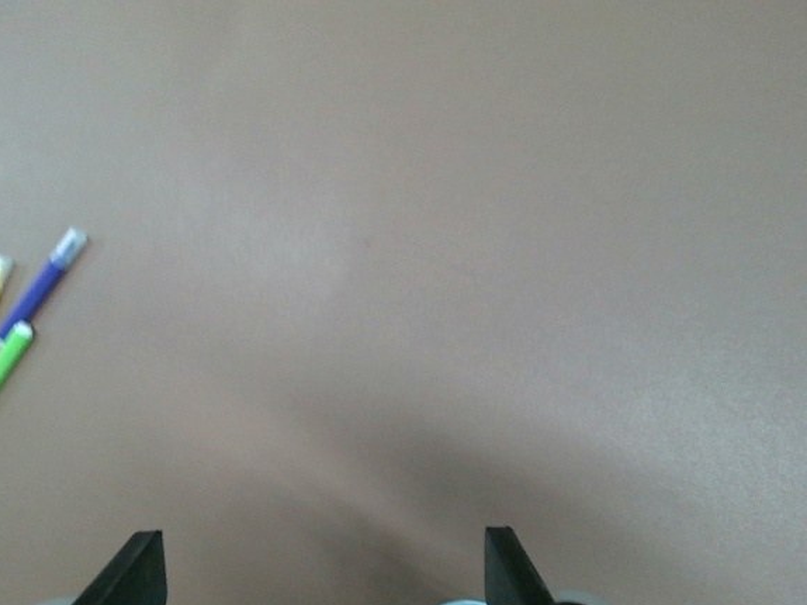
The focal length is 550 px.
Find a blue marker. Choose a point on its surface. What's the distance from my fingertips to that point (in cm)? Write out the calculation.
Where the fingertips would meet: pixel (324, 538), depth ≈ 16.4 cm
Blue marker: pixel (73, 239), depth ≈ 48.8 cm
Ahead = object depth − fingertip depth = 48.8 − 16.4 = 32.4 cm
Right of the fingertips ≈ -24.8 cm
Down from the fingertips ≈ -15.0 cm
Distance = √(ahead² + right² + down²) = √(32.4² + (-24.8)² + (-15.0)²) = 43.5 cm
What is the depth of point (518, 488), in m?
0.31
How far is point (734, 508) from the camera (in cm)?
26.4
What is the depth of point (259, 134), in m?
0.43
